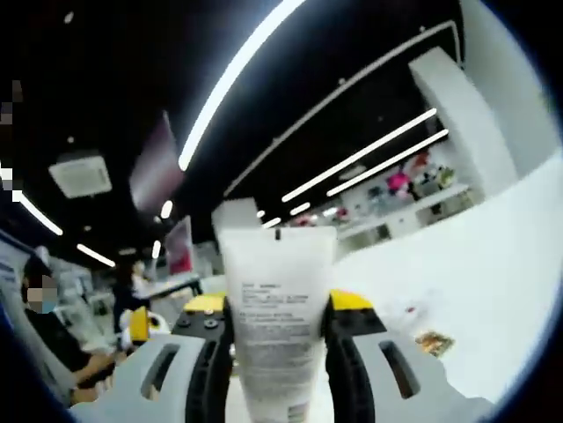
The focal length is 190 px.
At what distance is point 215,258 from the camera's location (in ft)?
16.06

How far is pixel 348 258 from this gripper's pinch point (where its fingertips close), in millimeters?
939

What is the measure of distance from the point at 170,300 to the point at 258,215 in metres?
4.18

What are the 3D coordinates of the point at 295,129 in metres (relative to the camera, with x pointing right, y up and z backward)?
(0.261, 1.370, -2.909)

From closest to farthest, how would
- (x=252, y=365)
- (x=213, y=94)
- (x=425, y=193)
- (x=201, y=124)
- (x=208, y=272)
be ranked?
(x=252, y=365), (x=213, y=94), (x=201, y=124), (x=425, y=193), (x=208, y=272)

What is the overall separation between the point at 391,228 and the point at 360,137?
8.452ft

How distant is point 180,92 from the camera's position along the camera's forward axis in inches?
65.81

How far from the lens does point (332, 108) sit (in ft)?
8.83

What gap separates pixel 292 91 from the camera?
2219 millimetres

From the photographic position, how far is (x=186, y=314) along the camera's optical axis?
0.253 feet

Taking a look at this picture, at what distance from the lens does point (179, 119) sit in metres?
2.04

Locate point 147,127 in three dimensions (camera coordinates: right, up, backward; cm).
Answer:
(-177.2, 112.4, -185.8)

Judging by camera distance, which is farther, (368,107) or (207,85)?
(368,107)

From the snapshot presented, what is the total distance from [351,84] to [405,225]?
6.661ft

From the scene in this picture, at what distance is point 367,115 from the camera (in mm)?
3002

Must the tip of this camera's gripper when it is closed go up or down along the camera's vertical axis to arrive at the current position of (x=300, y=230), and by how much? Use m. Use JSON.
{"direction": "up", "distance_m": 0.046}

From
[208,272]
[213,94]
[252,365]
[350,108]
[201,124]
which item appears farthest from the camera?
[208,272]

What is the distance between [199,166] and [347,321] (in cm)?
382.4

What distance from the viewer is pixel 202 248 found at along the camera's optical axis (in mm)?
4960

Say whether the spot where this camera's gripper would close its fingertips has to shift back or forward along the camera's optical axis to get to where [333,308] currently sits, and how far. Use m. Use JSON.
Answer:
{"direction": "back", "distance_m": 0.044}

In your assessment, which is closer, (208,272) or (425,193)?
(425,193)

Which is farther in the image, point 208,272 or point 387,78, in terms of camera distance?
point 208,272

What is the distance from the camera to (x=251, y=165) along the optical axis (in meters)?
3.74

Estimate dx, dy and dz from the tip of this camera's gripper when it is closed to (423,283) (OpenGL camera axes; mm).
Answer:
(323, -112, -186)

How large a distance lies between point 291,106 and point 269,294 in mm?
2928

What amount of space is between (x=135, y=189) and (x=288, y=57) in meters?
2.08

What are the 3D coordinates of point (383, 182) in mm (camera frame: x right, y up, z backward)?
(2958, 802, -4670)
